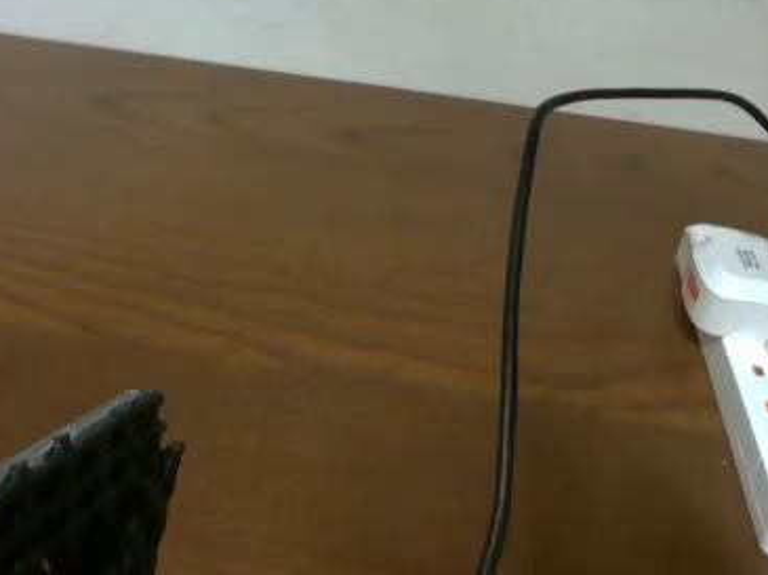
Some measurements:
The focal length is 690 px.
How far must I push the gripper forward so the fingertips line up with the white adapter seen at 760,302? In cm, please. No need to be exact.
approximately 20 cm
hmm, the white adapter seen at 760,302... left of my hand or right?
right
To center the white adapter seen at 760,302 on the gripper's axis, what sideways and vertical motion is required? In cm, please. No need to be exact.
right: 13 cm, down: 11 cm
